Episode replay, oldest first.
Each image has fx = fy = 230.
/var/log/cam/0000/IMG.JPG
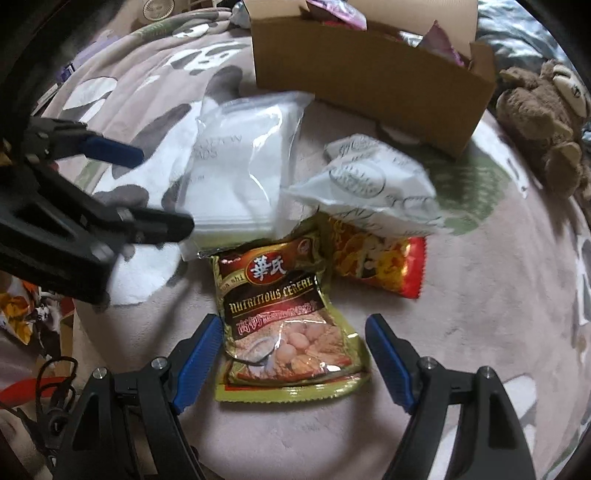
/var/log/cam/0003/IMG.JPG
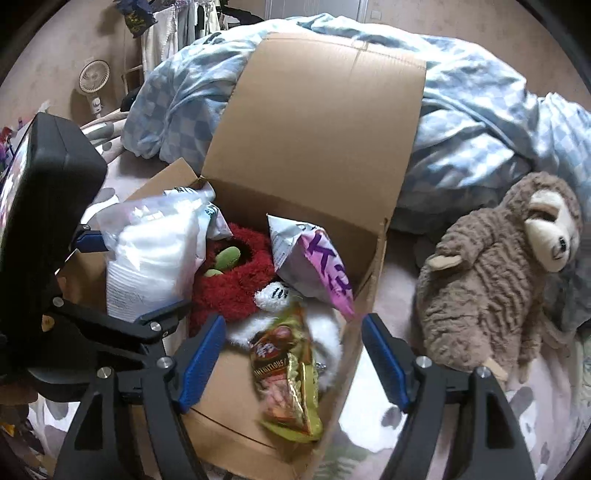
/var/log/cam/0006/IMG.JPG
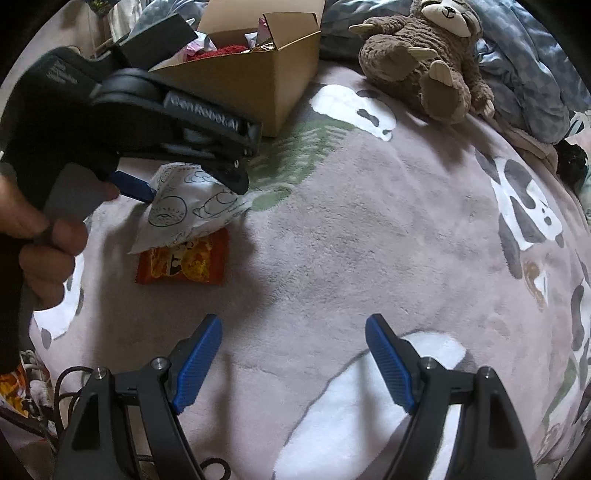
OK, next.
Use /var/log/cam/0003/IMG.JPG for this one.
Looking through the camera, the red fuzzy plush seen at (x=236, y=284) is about 20.1 centimeters away.
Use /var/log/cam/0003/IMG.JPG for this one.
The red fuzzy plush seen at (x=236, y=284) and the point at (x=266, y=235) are 8.1 centimeters apart.
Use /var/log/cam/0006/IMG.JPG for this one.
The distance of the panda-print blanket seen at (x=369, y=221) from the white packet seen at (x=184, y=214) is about 13.5 centimeters.
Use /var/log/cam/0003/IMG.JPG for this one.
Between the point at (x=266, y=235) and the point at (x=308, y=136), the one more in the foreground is the point at (x=308, y=136).
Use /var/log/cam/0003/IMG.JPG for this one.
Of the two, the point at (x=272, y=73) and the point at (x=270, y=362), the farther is the point at (x=272, y=73).
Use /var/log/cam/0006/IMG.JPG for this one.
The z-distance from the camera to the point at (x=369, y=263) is 15.5 centimeters.
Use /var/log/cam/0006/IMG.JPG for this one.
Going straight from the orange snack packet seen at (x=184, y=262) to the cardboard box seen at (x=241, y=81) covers 15.3 centimeters.
